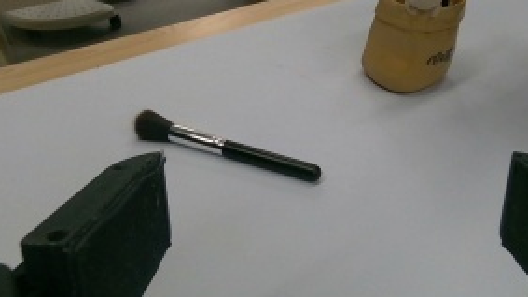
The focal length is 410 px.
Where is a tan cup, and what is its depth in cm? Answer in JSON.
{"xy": [409, 49], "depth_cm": 34.0}
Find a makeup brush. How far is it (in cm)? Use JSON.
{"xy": [157, 129], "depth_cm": 30.7}
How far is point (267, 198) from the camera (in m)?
0.27
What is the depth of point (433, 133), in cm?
32.5
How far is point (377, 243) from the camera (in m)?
0.25
